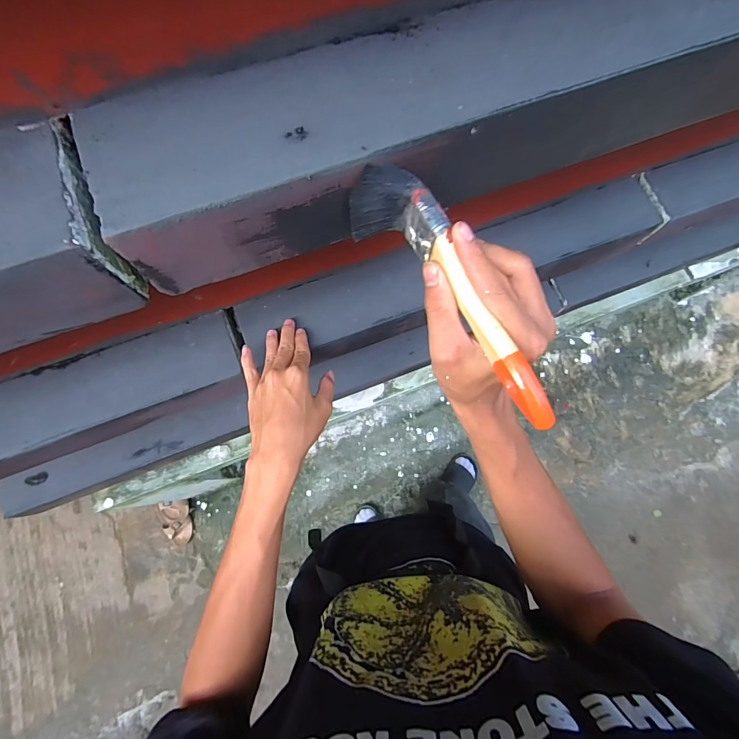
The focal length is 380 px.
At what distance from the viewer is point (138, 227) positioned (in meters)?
0.199

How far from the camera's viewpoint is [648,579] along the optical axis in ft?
4.732

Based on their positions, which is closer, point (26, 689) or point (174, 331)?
point (174, 331)

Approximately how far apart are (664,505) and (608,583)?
5.279 feet

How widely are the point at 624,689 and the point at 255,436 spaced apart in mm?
334

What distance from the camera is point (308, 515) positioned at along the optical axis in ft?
4.747

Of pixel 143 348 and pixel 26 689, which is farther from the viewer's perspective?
pixel 26 689

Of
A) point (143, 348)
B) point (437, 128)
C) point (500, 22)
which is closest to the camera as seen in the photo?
point (437, 128)

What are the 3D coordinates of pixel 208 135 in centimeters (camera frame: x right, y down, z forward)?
(-9.1, -13.2, 21.3)

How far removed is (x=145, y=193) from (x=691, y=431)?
82.45 inches

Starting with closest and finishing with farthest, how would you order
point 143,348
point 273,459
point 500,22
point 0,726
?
point 500,22
point 273,459
point 143,348
point 0,726

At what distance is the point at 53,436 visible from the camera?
0.438m

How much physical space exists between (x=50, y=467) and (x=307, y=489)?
88.6 centimetres

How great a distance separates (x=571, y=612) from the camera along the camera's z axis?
0.336 m

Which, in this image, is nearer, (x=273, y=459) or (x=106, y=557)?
(x=273, y=459)

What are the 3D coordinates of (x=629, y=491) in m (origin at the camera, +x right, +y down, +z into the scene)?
(1.070, 0.500, 1.544)

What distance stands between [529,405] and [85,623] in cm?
184.1

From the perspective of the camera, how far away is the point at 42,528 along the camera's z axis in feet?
4.744

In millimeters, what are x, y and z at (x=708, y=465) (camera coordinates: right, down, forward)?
(1429, 404, 1585)

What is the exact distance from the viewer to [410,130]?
21.5cm

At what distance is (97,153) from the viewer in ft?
0.685

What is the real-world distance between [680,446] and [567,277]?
51.20 inches

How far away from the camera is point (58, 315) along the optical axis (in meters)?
0.242
